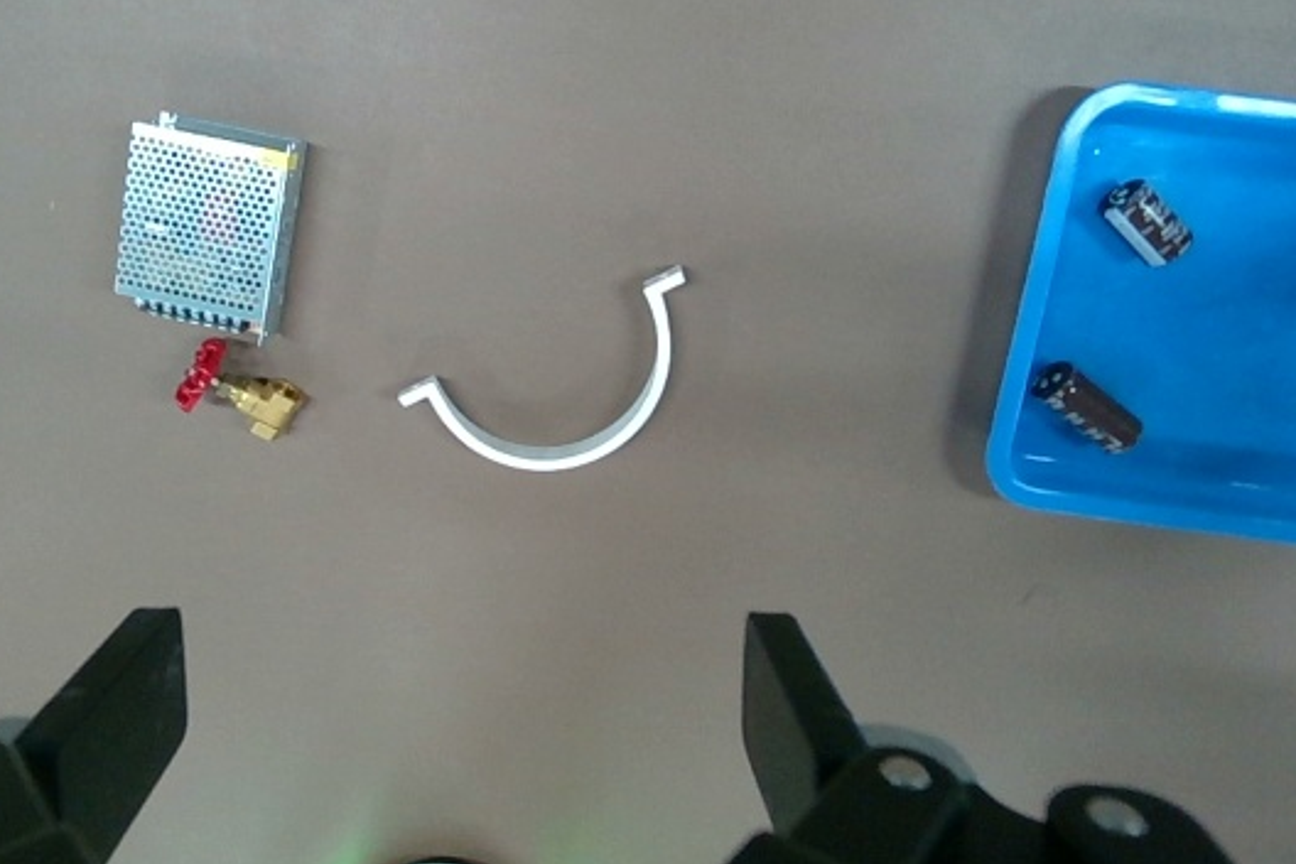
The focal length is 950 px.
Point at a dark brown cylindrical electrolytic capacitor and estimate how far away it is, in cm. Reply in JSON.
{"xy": [1095, 416], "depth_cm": 57.7}
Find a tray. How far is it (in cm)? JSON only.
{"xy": [1189, 342], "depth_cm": 59.5}
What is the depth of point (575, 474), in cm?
64.1
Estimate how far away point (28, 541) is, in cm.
68.0
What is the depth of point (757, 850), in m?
0.09
